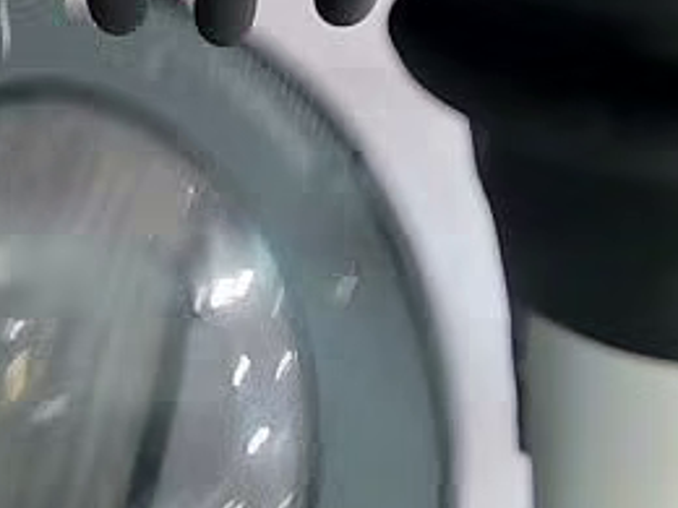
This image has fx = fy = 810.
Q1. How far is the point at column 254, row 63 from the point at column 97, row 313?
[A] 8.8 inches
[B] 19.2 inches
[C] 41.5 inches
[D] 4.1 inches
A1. [D] 4.1 inches

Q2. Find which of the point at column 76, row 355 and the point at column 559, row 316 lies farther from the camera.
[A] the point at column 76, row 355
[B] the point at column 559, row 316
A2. [A] the point at column 76, row 355

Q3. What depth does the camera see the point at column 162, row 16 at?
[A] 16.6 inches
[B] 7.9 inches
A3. [B] 7.9 inches

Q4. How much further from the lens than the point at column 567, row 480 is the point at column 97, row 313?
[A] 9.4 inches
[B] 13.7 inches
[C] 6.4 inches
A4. [C] 6.4 inches

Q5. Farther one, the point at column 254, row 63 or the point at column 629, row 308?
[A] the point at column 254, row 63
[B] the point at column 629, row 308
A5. [A] the point at column 254, row 63

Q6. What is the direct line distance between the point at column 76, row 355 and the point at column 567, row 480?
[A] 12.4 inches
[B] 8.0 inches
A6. [B] 8.0 inches

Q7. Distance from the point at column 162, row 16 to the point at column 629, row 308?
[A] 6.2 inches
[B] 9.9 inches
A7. [A] 6.2 inches

